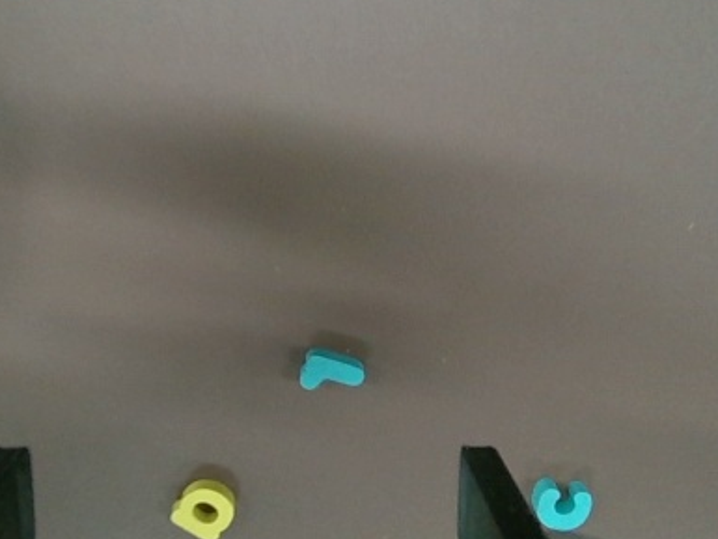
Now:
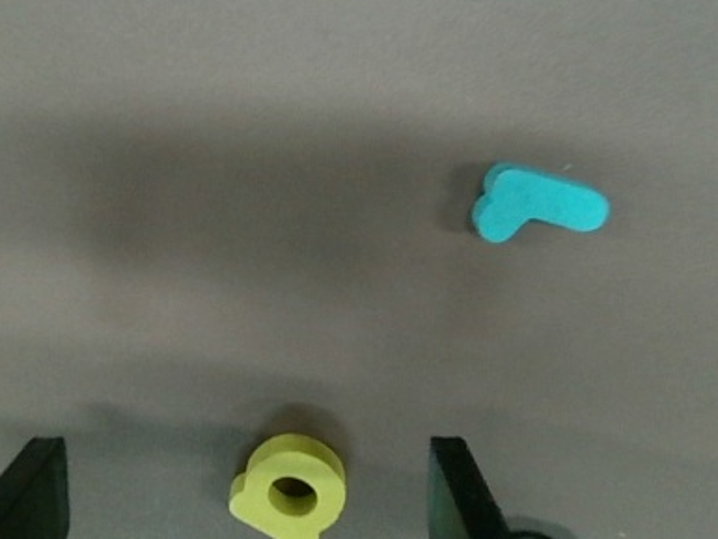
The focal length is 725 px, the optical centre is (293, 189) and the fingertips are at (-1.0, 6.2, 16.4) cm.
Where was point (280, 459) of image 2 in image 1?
[200, 493]
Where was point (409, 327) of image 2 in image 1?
[268, 427]
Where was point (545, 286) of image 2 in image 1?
[336, 409]
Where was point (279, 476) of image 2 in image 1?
[199, 501]
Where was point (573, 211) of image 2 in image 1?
[347, 376]
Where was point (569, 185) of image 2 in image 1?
[345, 363]
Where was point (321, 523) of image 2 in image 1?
[220, 527]
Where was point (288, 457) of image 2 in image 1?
[205, 492]
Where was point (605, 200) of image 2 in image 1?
[363, 371]
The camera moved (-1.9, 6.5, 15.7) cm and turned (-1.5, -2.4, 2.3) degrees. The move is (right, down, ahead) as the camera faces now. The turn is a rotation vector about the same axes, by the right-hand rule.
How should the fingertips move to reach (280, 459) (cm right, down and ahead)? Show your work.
In image 1: (200, 493)
Lens distortion: small
With the camera's turn undone = (200, 493) rotated by (1.5, 2.4, -2.3) degrees = (243, 473)
Disparity in x = 243 - 280 = -37 px
Pixels from centre = 243 - 293 = -50 px
Depth = (focal length * move right - pixels from centre * move ahead) / disparity = (725 * (-1.9) - (-50) * 15.7) / (-37) = (-1377.5 - (-785)) / (-37) = -592.5 / (-37) = 16.0 cm
Right of the camera = (x - centre x) * depth / focal length = (280 - 293) * 16.0 / 725 = -0.3 cm
Down from the camera = (y - centre y) * depth / focal length = (459 - 189) * 16.0 / 725 = 6.0 cm
From the fingertips = (right, down, depth) - fingertips = (-0.3, 6.0, 16.0) - (-1.0, 6.2, 16.4) = (0.7, -0.2, -0.4) cm
Between the fingers? yes
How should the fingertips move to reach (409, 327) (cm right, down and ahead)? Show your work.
In image 1: (268, 427)
Lens distortion: small
With the camera's turn undone = (268, 427) rotated by (1.5, 2.4, -2.3) degrees = (308, 406)
Disparity in x = 308 - 409 = -101 px
Pixels from centre = 308 - 293 = 15 px
Depth = (focal length * move right - pixels from centre * move ahead) / disparity = (725 * (-1.9) - 15 * 15.7) / (-101) = (-1377.5 - 235.5) / (-101) = -1613 / (-101) = 16.0 cm
Right of the camera = (x - centre x) * depth / focal length = (409 - 293) * 16.0 / 725 = 2.6 cm
Down from the camera = (y - centre y) * depth / focal length = (327 - 189) * 16.0 / 725 = 3.0 cm
From the fingertips = (right, down, depth) - fingertips = (2.6, 3.0, 16.0) - (-1.0, 6.2, 16.4) = (3.6, -3.2, -0.4) cm
Between the fingers? no
